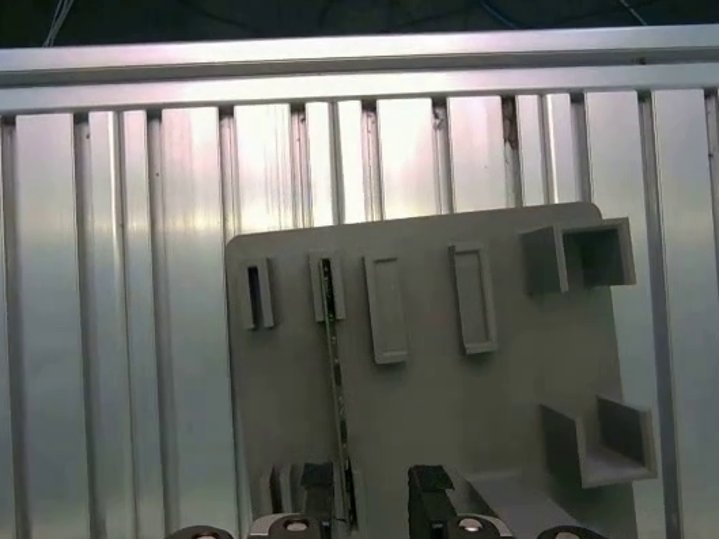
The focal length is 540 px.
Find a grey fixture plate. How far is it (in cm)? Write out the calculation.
Pixel: (487, 406)
Endpoints: (237, 414), (617, 372)
Span in pixels = √((617 − 237)² + (414 − 372)²) = 382 px
Actual span ≈ 20.8 cm
Depth = focal length × actual span ÷ span in pixels = 540 × 20.8 ÷ 382 = 29.4 cm
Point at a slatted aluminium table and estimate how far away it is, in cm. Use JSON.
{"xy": [67, 296], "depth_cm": 29.2}
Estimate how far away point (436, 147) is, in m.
0.30
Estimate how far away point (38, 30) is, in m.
1.12
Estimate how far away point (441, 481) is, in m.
0.14
